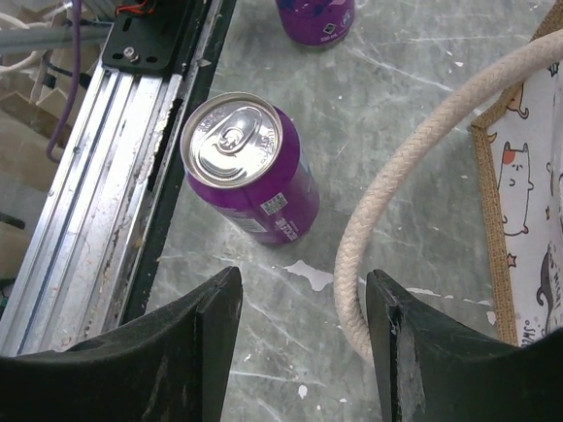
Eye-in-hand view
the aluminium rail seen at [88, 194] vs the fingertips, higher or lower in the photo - higher
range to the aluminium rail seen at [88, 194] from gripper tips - 26.8cm
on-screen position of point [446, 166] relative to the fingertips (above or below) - above
